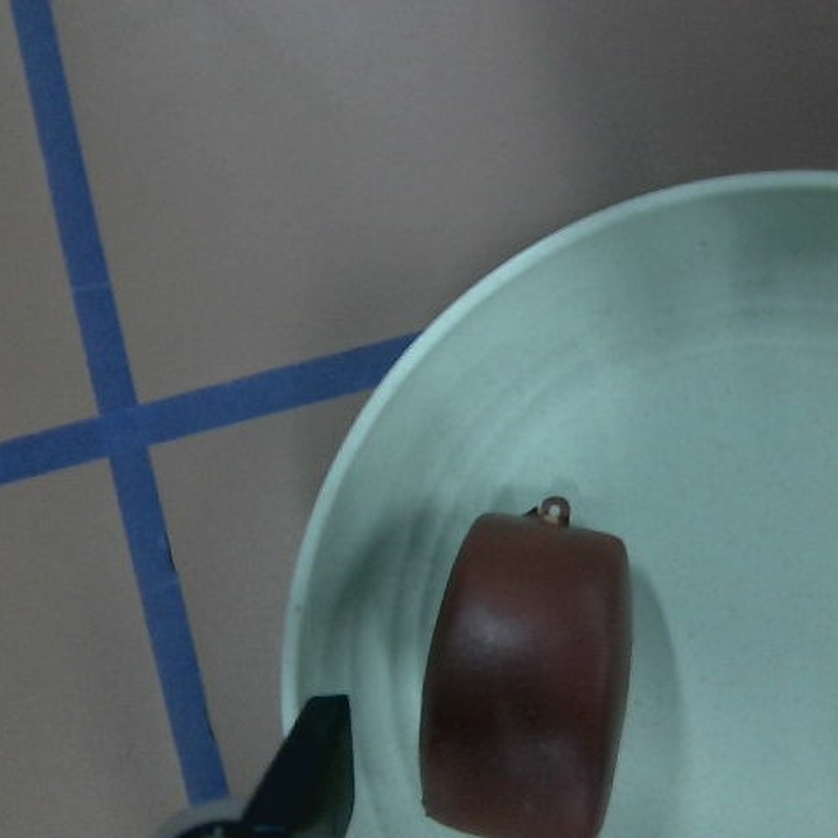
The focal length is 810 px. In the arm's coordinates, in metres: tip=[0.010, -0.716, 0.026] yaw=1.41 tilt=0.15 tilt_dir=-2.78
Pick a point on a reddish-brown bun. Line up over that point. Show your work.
Reddish-brown bun: at (526, 673)
Going straight down, the gripper lands at: (592, 711)
Error right in the picture ≈ -0.012 m
Error up in the picture ≈ 0.012 m
Picture right, in the arm's axes = (cos(yaw), sin(yaw)) = (cos(1.41), sin(1.41)) = (0.160, 0.987)
Picture up, in the arm's axes = (-sin(yaw), cos(yaw)) = (-0.987, 0.160)
Move = error right * picture right + error up * picture up = -0.012 * (0.160, 0.987) + 0.012 * (-0.987, 0.160) = (-0.014, -0.010) m
Goal = tip + move = (0.010, -0.716) + (-0.014, -0.010) = (-0.004, -0.726) m
Distance to move = sqrt((-0.014)^2 + (-0.010)^2) = 0.017 m
Already lined up (within 0.02 m)? 0.017 < 0.02, so yes
